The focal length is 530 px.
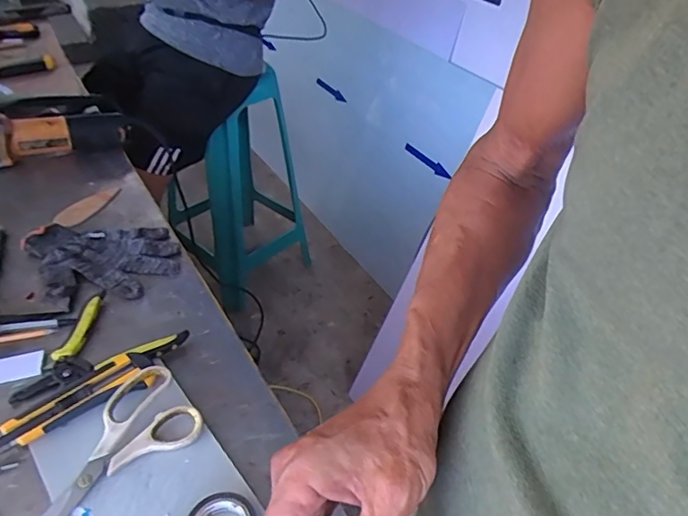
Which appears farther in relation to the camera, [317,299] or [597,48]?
[317,299]

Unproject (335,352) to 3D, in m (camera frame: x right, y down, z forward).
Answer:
(-0.024, 0.280, 1.559)

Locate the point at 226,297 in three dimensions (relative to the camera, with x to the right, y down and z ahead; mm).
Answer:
(-351, 119, 1590)

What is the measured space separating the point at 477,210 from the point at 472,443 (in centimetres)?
17.6

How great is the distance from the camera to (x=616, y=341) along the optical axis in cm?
23.6

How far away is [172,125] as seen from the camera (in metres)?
1.22

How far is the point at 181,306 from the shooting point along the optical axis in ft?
2.15

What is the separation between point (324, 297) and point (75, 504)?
1325 mm

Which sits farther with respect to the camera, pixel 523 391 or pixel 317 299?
pixel 317 299

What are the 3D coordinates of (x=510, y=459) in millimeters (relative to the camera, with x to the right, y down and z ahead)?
(76, 91, 236)

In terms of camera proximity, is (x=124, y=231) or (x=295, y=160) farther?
(x=295, y=160)

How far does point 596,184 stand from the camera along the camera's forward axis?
0.23 meters

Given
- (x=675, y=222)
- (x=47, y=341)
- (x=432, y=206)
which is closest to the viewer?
(x=675, y=222)

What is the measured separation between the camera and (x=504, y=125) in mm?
386

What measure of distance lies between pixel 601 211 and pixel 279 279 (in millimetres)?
1568

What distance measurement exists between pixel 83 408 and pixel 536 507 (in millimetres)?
452

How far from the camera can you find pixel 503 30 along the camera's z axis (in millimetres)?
1351

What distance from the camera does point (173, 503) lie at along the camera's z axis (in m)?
0.46

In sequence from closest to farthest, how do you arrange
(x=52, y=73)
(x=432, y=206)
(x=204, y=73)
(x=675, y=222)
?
(x=675, y=222), (x=52, y=73), (x=204, y=73), (x=432, y=206)

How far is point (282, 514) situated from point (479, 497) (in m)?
0.10

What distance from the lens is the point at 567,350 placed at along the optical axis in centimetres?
25.1

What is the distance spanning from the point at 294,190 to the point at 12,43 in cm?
91.3

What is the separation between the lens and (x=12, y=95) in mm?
991
